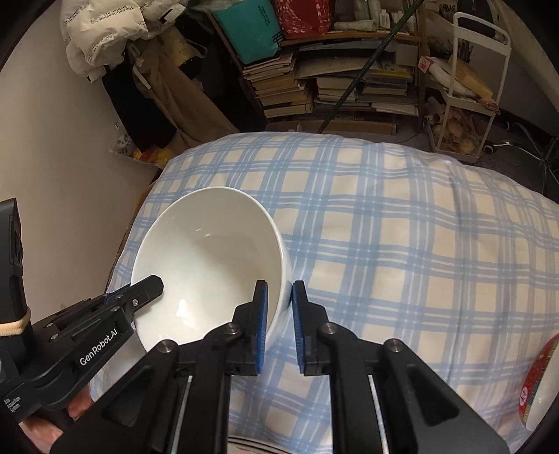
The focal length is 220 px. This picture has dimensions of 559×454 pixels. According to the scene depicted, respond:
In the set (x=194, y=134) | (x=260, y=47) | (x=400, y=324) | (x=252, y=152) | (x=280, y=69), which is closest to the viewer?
(x=400, y=324)

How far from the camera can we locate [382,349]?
2.59 inches

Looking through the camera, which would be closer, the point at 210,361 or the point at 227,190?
the point at 210,361

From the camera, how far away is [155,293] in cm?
15.0

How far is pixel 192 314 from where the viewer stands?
16.5 cm

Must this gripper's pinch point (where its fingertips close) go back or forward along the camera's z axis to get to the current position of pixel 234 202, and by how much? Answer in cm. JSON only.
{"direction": "forward", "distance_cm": 2.6}

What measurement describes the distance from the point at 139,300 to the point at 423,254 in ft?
0.793

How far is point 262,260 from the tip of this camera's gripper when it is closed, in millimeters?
33

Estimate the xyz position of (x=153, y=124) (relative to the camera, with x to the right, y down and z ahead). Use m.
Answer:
(-0.514, -0.441, 0.700)

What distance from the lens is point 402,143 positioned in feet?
2.290

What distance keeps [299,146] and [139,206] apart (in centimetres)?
105.6

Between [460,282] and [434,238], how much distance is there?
0.052 m

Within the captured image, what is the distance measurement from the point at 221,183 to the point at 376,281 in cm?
23.2

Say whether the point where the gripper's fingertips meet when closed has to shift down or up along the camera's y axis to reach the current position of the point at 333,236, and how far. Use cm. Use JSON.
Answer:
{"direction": "up", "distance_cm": 3.2}

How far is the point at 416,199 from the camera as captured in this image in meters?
0.185

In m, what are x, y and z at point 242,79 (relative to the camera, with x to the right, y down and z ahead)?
(-0.144, -0.602, 0.689)

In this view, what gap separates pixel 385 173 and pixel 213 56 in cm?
88.5

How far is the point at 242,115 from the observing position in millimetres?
865

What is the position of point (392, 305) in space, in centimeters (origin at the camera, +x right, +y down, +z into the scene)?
(9.5, 6.2, 15.6)

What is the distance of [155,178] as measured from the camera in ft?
3.432

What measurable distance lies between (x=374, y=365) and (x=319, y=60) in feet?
2.890

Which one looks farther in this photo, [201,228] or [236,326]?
[201,228]

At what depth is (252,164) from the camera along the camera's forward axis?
28.6cm

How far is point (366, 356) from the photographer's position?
0.218 feet

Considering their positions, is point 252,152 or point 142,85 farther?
point 142,85

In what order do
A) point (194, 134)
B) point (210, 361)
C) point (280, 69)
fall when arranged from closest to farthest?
point (210, 361)
point (280, 69)
point (194, 134)

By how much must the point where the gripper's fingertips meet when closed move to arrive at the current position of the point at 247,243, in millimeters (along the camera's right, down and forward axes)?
(-25, -28, 35)
